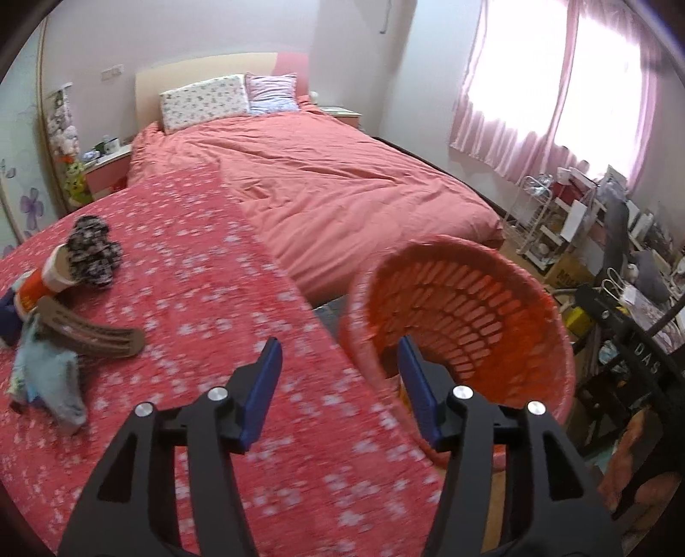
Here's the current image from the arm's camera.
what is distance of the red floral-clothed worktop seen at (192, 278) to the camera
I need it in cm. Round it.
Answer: 21 cm
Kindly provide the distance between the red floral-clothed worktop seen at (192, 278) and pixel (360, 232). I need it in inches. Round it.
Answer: 22 in
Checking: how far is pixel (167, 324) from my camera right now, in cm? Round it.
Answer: 17 cm
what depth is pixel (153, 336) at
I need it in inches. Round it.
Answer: 6 in
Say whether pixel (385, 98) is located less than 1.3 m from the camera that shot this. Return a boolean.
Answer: false
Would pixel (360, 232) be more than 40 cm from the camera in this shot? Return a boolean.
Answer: true
